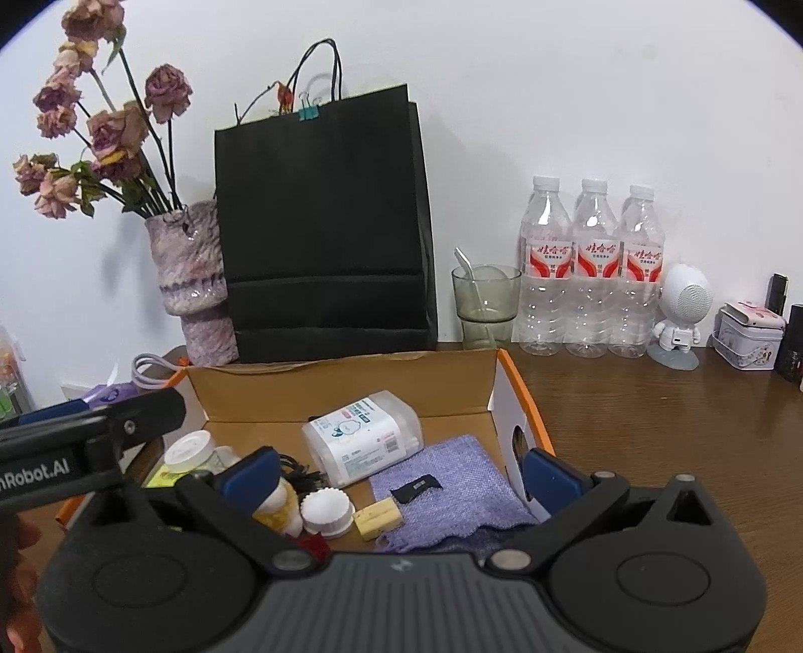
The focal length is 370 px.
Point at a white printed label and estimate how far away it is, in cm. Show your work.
Location: (361, 436)
Edges: (330, 452), (395, 422)
Apparent size = √((395 − 330)² + (452 − 422)²) = 72 px
Actual size ≈ 5.4 cm
Depth = focal length × actual size ÷ apparent size = 370 × 5.4 ÷ 72 = 27.8 cm
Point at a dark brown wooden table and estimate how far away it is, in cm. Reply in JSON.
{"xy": [652, 427], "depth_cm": 31.0}
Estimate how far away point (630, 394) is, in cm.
36.6
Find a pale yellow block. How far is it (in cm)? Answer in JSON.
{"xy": [377, 516], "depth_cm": 24.0}
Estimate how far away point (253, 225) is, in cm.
39.1
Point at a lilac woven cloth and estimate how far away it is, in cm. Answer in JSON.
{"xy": [452, 493], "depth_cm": 26.4}
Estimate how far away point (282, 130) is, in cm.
34.6
